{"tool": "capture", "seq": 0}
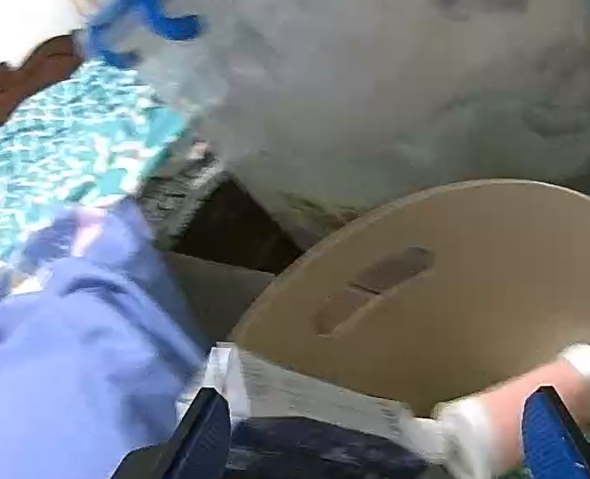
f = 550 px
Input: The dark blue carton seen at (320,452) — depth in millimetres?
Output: It's about 223 millimeters away.
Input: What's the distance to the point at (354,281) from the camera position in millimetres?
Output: 303 millimeters.
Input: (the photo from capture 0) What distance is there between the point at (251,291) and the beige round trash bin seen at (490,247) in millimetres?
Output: I get 366 millimeters.
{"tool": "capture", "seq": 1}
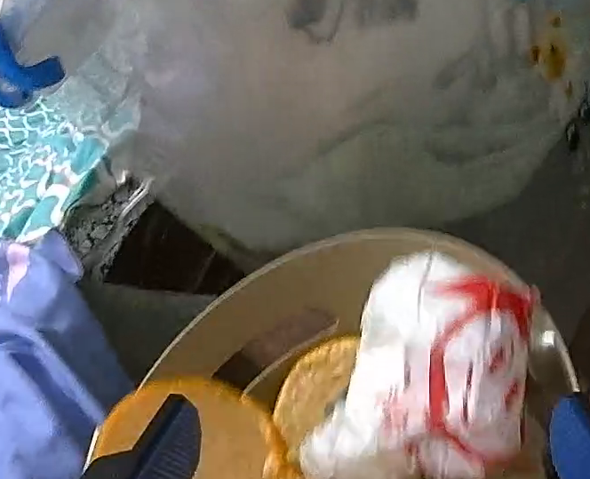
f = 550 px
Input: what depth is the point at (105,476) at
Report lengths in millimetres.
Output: Depth: 82 millimeters.
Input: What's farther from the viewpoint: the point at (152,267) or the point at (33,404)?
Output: The point at (152,267) is further.
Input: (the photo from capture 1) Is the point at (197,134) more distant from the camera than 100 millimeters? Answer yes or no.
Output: yes
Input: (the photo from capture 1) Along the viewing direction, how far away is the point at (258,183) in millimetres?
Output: That's 286 millimeters.
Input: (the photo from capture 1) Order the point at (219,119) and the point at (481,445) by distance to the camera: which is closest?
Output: Looks like the point at (481,445).
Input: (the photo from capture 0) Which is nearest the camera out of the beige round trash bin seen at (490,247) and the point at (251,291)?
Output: The beige round trash bin seen at (490,247), it seems.
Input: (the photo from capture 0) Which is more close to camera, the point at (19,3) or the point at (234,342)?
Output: Pretty sure it's the point at (234,342).
